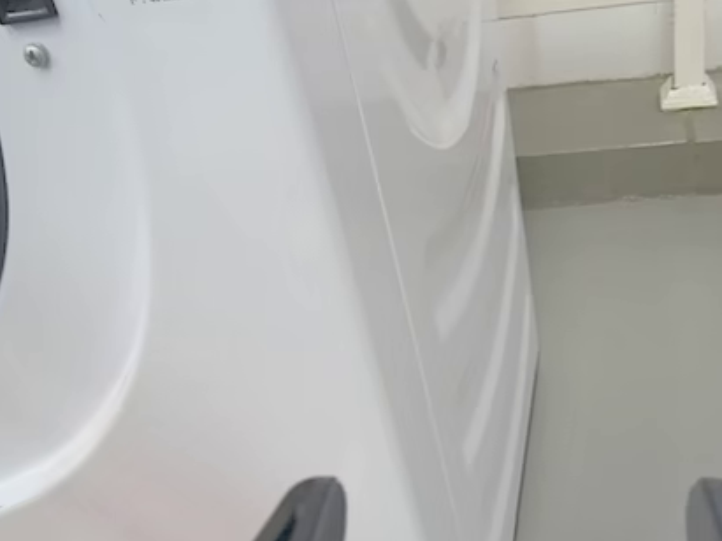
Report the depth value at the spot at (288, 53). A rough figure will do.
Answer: 0.30 m
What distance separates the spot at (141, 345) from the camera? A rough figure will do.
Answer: 0.37 m
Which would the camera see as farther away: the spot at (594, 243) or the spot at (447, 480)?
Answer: the spot at (594, 243)
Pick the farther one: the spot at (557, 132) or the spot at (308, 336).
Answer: the spot at (557, 132)
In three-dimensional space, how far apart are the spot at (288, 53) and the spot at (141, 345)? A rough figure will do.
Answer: 0.14 m
